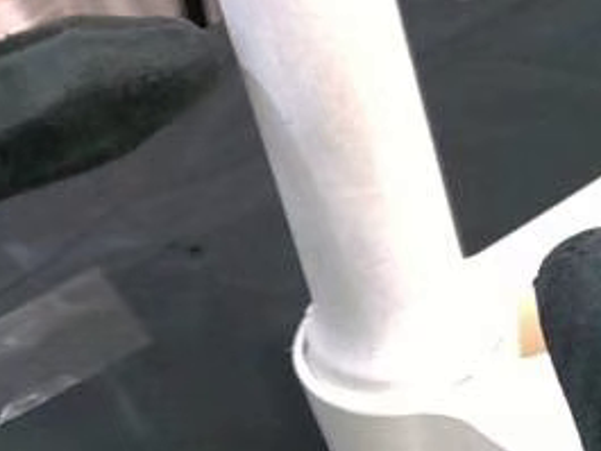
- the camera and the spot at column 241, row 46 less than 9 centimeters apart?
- No.
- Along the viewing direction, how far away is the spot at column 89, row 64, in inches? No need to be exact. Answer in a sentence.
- The estimated depth of the spot at column 89, row 64 from the camera is 7 inches.
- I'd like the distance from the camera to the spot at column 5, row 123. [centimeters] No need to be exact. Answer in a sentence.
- Seen from the camera, the spot at column 5, row 123 lies at a depth of 18 centimeters.
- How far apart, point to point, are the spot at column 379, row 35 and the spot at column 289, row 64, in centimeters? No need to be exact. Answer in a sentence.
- Going straight from the spot at column 379, row 35 to the spot at column 289, row 64 covers 2 centimeters.
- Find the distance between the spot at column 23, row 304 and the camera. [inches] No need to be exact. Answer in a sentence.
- The depth of the spot at column 23, row 304 is 14 inches.
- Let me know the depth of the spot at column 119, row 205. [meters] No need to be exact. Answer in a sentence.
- The spot at column 119, row 205 has a depth from the camera of 0.41 meters.
